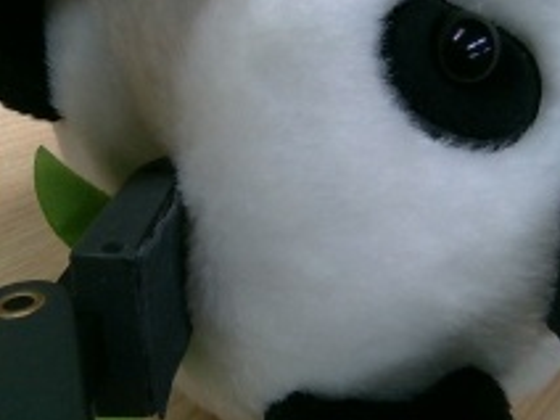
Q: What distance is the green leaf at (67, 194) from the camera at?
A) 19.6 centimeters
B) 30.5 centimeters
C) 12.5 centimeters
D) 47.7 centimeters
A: C)
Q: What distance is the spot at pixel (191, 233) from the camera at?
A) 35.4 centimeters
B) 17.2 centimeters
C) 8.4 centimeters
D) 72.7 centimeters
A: C)
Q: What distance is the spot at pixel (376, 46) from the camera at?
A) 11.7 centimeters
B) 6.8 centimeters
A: B)
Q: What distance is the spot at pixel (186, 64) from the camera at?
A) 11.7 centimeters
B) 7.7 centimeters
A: B)
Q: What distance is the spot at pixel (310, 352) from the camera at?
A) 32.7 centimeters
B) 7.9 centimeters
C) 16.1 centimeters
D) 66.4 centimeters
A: B)
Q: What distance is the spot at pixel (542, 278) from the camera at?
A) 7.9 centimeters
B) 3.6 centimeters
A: A)
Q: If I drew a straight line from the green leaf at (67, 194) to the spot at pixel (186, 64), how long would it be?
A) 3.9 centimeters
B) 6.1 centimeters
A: B)
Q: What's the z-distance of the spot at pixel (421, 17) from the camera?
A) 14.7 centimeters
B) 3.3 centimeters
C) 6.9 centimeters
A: C)
